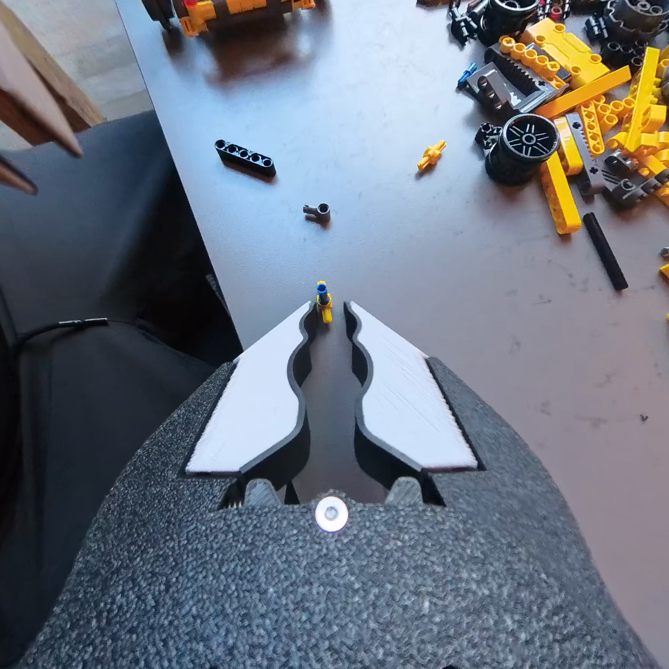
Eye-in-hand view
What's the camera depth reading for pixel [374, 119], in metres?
0.183
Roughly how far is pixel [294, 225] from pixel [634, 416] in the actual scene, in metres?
0.204
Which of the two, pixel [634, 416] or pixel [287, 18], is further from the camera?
pixel [287, 18]
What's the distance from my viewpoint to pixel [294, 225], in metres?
0.167
